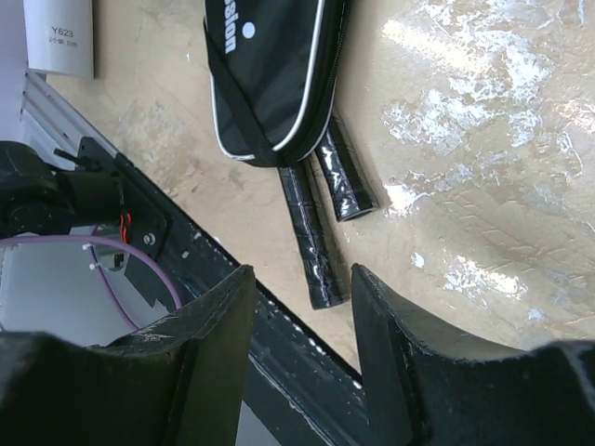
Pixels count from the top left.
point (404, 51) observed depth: 25 cm
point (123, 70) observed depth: 42 cm
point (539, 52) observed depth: 20 cm
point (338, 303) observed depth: 27 cm
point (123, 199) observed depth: 42 cm
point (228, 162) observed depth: 35 cm
